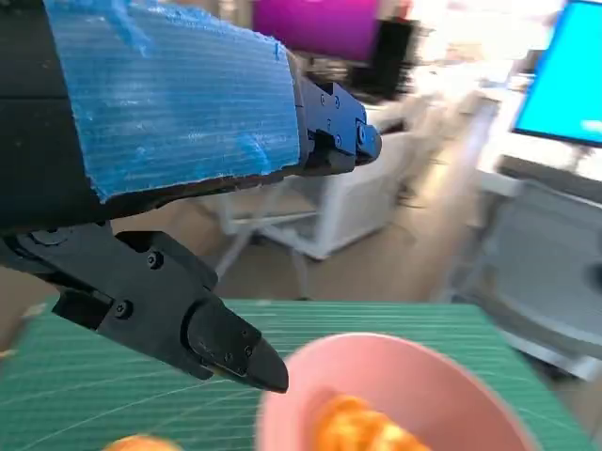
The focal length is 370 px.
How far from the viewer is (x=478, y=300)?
3.738 ft

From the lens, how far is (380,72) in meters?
1.784

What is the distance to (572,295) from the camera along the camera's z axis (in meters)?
0.948

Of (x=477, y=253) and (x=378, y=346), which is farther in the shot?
(x=477, y=253)

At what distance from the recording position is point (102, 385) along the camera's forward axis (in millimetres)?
347

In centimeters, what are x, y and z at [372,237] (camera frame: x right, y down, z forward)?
(40.1, 5.1, 205.2)

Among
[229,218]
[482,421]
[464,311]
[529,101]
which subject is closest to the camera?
[482,421]

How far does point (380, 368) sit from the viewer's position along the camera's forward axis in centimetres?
33.3

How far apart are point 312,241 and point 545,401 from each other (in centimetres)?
132.2

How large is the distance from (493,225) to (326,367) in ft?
2.921

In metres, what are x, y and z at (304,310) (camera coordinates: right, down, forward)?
(0.006, 0.110, 0.493)

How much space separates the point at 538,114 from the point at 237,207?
1024mm

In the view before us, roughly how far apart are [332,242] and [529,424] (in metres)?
1.353

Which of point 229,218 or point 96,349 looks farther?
point 229,218

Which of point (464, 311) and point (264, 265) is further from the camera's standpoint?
point (264, 265)

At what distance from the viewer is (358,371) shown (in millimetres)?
333

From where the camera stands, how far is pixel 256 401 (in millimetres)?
361

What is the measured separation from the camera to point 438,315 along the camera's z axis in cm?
53.1

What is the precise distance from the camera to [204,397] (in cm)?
35.5

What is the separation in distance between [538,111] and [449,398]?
836 mm

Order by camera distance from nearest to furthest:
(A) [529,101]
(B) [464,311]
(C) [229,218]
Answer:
(B) [464,311], (A) [529,101], (C) [229,218]

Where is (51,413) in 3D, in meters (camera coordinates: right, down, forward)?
(-0.215, 0.161, 0.316)

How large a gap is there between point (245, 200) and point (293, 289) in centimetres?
42.3
